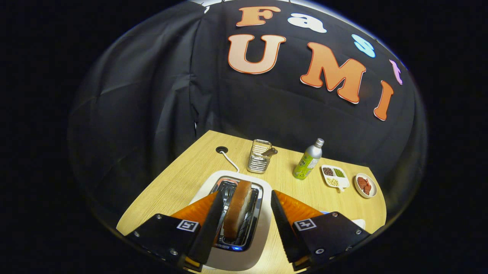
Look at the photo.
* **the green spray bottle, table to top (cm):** 19.0
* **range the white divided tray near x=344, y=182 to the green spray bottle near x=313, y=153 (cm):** 28.9
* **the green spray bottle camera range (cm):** 38.2
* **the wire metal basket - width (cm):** 7.1
